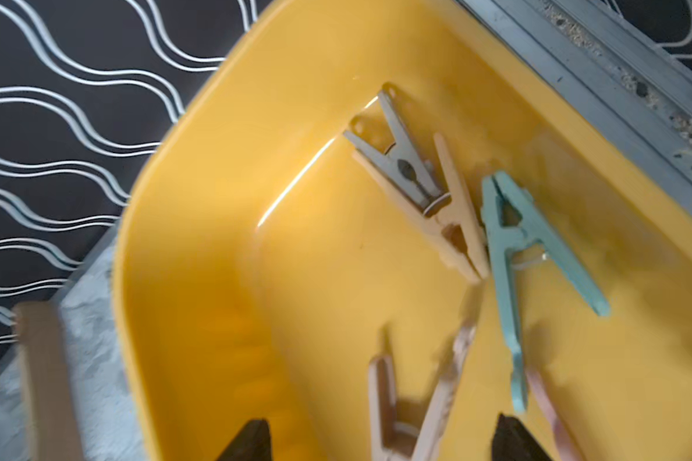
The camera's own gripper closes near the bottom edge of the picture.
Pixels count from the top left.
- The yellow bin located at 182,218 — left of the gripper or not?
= Yes.
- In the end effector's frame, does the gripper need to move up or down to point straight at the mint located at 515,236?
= up
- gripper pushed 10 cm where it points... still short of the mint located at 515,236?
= No.
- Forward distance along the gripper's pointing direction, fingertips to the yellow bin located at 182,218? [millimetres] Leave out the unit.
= 98
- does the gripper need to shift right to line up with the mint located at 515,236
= Yes.
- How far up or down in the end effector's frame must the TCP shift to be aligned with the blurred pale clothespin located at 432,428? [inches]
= down: 1.4
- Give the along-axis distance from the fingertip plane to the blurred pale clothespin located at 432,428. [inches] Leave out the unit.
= 1.3
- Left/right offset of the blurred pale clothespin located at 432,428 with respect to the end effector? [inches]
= right: 0.6
